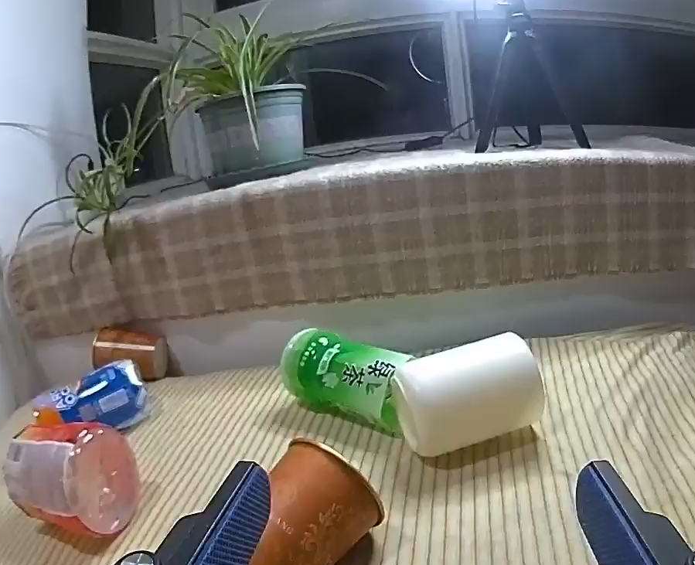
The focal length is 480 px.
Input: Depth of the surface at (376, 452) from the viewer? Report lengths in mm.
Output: approximately 345 millimetres
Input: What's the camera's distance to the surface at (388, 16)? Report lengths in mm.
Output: approximately 1053 millimetres
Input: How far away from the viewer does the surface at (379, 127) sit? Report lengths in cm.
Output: approximately 119.8 centimetres
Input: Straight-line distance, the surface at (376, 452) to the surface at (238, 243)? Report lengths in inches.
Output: approximately 10.7 inches
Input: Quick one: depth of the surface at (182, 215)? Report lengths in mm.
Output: approximately 505 millimetres
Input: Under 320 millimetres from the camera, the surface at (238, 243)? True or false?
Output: false
